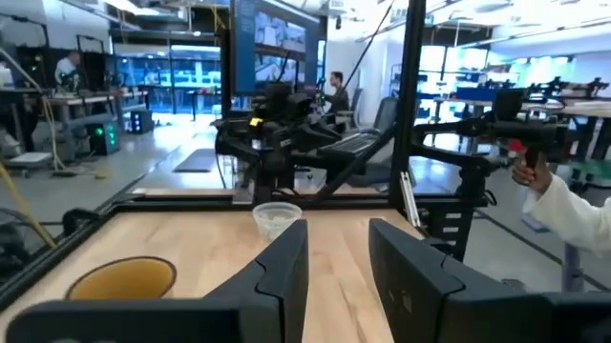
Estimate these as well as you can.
How far off is pixel <32, 179> from whoever took this picture, in centimetres? Roughly is fine. 362cm.
Which one is more distant from the lens: pixel <263, 85> or pixel <333, 327>? Pixel <263, 85>.
depth of pixel <371, 87>
(in centimetres) Roughly is fine. 530cm.
How far is it from pixel <32, 179> over to pixel <236, 15>, in centimetres? Roughly is fine. 391cm.
Could you check which is nearer to the camera, pixel <236, 15> or pixel <433, 69>? Pixel <236, 15>.
What's the distance to pixel <52, 169> from the camera position, in centimetres? Roughly is fine. 404cm.
What distance is there between pixel <333, 327> and pixel <433, 69>, in centimetres? Roughly is fine. 553cm.
